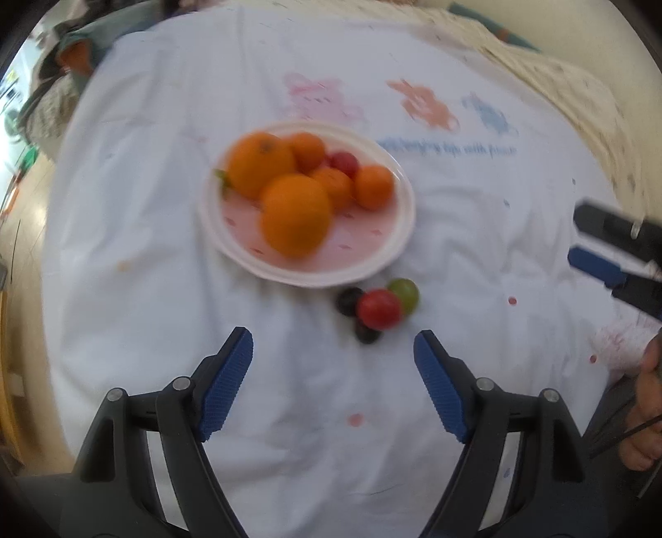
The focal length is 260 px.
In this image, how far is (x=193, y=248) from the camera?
0.187 m

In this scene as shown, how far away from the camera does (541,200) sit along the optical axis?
0.285 meters

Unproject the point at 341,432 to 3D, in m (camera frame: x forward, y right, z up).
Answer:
(0.156, 0.006, -0.121)

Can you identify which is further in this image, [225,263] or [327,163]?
[327,163]

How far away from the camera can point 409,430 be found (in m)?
0.157

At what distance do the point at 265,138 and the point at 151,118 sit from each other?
0.701 ft

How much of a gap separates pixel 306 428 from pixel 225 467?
0.068 m

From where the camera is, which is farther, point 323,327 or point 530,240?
point 530,240

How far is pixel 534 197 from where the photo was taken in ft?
0.936

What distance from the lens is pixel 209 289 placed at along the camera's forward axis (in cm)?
17.9

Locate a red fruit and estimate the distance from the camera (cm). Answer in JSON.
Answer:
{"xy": [344, 162], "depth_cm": 24.2}

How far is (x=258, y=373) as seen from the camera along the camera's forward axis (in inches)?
6.46

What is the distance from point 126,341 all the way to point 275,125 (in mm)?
258

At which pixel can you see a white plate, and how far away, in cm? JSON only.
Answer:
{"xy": [397, 253], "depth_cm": 20.3}

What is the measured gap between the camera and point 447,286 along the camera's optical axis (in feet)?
0.723

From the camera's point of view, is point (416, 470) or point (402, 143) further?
point (402, 143)

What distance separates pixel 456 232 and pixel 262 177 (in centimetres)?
19.8

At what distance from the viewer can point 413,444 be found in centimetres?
14.9

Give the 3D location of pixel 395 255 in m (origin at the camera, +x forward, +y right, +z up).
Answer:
(0.202, 0.051, 0.008)
